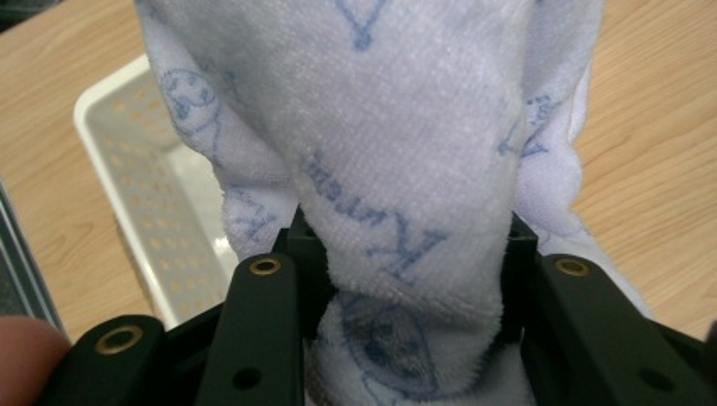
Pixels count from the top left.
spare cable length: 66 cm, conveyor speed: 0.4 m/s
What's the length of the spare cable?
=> The spare cable is 66 cm long.
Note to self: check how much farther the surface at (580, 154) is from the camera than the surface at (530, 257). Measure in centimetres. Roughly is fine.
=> The gap is 21cm.
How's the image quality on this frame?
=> It's usable and evenly lit, but a bit soft and grainy.
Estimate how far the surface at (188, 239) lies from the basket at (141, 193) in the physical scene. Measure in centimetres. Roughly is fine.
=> Just about 5cm.
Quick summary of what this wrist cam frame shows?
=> Black gripper jaws are holding a pale lilac terry cloth with blue printed drawings and lettering, above a light wood-look surface with a white perforated basket on it.
